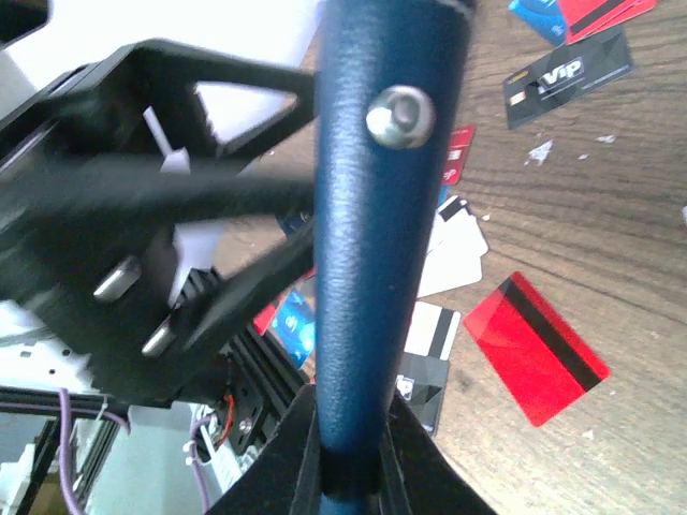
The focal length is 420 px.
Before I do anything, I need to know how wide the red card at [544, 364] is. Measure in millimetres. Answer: 52 mm
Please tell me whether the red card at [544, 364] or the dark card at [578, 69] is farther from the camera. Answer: the dark card
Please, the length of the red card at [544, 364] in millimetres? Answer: 83 mm
